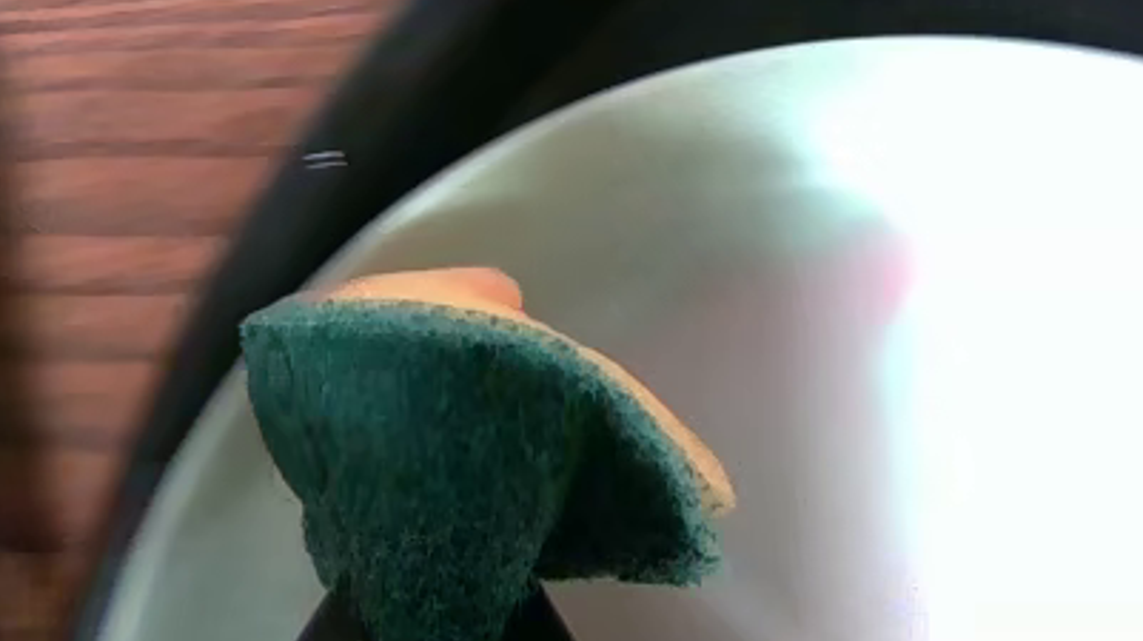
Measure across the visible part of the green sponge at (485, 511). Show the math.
Physical size ≈ 3.5 cm
Edges: (319, 573), (678, 441)
Size in pixels = √((678 - 319)² + (573 - 441)²) = 382 px
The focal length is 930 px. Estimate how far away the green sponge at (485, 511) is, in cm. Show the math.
Distance = focal length · physical size / size in pixels = 930 · 3.5 / 382 = 8.5 cm
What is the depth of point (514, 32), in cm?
13.6
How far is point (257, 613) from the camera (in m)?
0.121
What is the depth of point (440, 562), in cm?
8.0
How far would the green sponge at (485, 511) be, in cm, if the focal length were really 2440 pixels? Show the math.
Distance = focal length · physical size / size in pixels = 2440 · 3.5 / 382 = 22.4 cm
